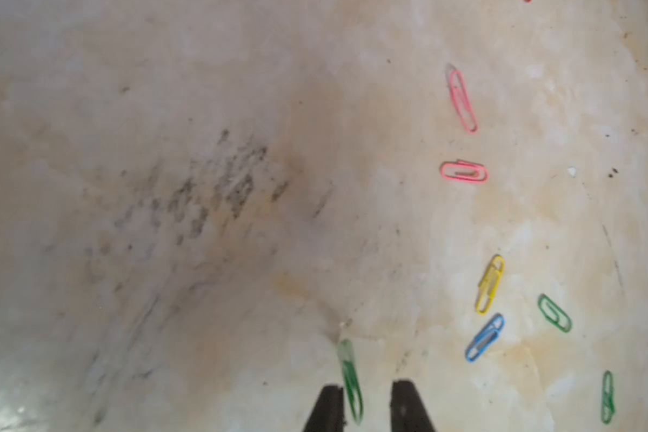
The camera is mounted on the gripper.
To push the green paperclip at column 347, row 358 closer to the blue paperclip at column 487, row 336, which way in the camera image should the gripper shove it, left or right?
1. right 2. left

1. right

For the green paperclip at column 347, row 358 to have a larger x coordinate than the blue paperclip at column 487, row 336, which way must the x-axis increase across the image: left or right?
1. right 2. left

2. left

